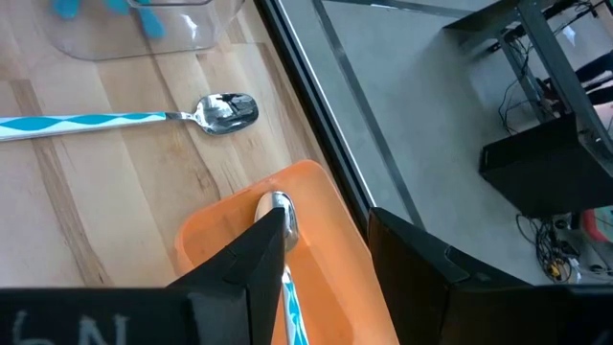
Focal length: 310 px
**Question:** Which way, left or right in the image, would the light-blue patterned handle at column 36, row 126 be shoved if the spoon at column 226, row 110 were pushed straight into it?
**Answer:** left

**Question:** In image pixels, stepping by dx = x of the spoon at column 226, row 110 minus x of the light-blue patterned handle at column 36, row 126 moves you which way, left or right?
**Answer:** right

